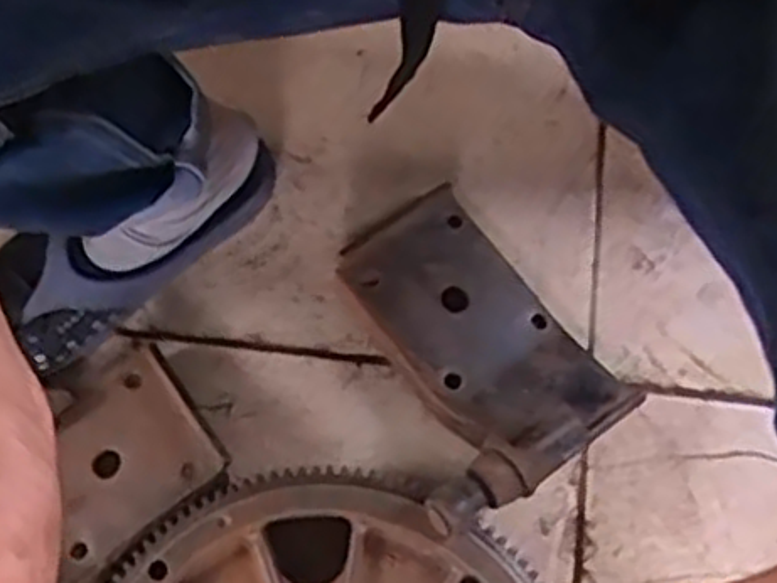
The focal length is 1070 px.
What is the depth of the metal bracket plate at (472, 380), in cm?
71.2
